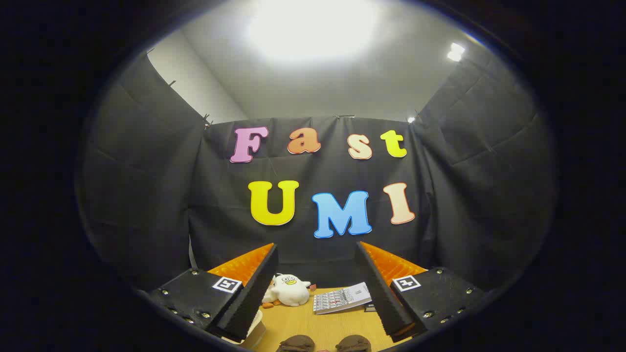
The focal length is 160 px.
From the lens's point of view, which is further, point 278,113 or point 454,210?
point 278,113

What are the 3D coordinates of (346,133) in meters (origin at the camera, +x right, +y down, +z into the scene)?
(0.211, -0.413, 1.127)

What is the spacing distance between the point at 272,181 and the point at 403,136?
3.591 ft

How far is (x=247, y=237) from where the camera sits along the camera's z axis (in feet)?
2.87

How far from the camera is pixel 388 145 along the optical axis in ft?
3.59

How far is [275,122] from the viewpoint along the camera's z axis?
114.5 centimetres

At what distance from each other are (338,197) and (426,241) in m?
0.70

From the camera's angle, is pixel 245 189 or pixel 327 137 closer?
pixel 245 189

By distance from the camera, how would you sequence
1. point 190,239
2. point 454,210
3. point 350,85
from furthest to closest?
point 350,85 → point 190,239 → point 454,210

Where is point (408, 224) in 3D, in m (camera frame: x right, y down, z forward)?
(0.590, 0.314, 0.897)

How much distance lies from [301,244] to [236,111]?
8.129ft

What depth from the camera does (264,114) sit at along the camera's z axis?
2476 mm

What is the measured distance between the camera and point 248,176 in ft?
3.30

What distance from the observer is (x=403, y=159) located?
1058mm

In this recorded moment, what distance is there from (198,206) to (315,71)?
212.0 cm

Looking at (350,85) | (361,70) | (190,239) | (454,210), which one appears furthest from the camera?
(350,85)

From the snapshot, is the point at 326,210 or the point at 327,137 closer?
the point at 326,210

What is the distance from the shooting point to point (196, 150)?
3.123 feet

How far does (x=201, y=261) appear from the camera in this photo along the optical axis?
78.6cm

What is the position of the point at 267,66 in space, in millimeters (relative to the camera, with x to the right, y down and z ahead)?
(-652, -1719, 1471)

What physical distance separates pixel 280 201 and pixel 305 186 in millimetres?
192

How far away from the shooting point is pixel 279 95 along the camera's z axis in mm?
2039

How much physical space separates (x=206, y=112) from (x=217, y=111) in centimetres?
25.8
